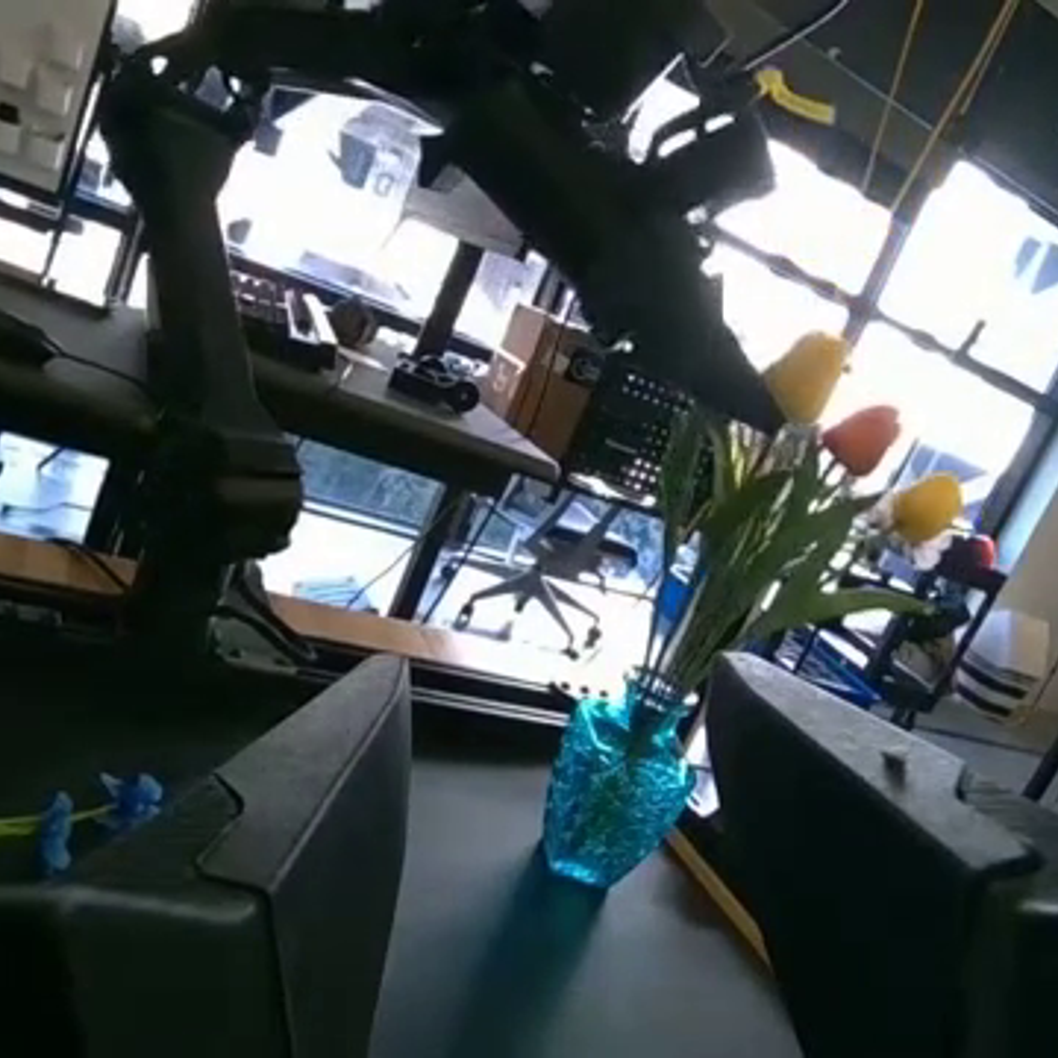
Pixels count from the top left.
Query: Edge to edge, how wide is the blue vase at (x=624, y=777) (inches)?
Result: Best guess: 3.0in.
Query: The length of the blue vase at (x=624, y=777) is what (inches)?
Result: close to 5.1in
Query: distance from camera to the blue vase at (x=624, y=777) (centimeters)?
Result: Maybe 54.6cm.
